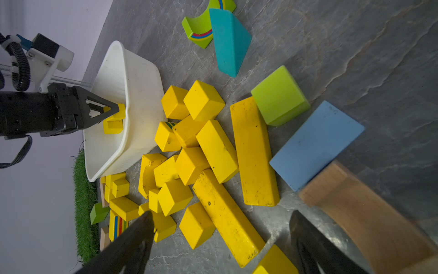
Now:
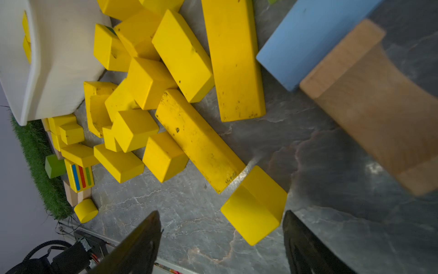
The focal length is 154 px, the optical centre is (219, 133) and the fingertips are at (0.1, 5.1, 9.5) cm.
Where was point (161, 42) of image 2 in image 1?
[203, 139]
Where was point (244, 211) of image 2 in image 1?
out of view
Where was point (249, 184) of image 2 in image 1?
[268, 263]
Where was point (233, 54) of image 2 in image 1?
[253, 158]
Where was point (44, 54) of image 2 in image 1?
[127, 143]
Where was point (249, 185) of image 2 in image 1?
[268, 265]
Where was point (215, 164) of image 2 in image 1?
[238, 239]
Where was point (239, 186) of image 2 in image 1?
[260, 264]
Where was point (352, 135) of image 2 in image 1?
[347, 234]
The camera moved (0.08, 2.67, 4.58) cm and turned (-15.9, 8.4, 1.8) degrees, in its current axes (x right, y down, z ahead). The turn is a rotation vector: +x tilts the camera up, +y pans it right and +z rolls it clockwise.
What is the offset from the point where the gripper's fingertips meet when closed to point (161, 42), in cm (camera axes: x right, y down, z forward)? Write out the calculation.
Same point in image 1: (203, 139)
Lens distortion: small, but non-square pixels can throw off triangulation
Depth by eye ≈ 12.4 cm
Right of the camera ≈ -4.7 cm
Down from the camera ≈ -6.8 cm
Offset = (right, down, depth) - fingertips = (-4.7, -6.8, 12.4) - (0.1, 5.1, 9.5) = (-4.8, -11.9, 2.9) cm
If I closed now, would that point be between the fingertips? no
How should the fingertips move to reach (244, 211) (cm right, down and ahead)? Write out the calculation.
Same point in image 1: out of view, so can't triangulate
Depth by eye ≈ 10.1 cm
Right of the camera ≈ 1.6 cm
Down from the camera ≈ 4.8 cm
Offset = (right, down, depth) - fingertips = (1.6, 4.8, 10.1) - (0.1, 5.1, 9.5) = (1.5, -0.3, 0.6) cm
If I closed now, would that point be between the fingertips? maybe
